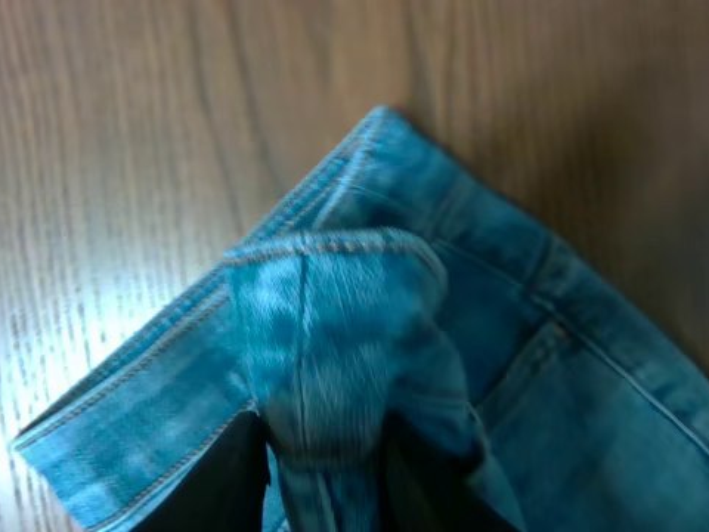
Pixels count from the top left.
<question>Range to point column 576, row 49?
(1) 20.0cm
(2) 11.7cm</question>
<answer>(1)</answer>
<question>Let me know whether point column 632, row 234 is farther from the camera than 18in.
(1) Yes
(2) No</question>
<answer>(2)</answer>
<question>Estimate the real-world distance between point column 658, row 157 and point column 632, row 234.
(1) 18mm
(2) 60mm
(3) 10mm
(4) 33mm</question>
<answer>(4)</answer>
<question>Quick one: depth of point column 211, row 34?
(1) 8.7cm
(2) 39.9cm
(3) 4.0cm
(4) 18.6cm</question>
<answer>(4)</answer>
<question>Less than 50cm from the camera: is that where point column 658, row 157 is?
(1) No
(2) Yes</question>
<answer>(2)</answer>
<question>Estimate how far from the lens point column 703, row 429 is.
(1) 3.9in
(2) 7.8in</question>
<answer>(2)</answer>
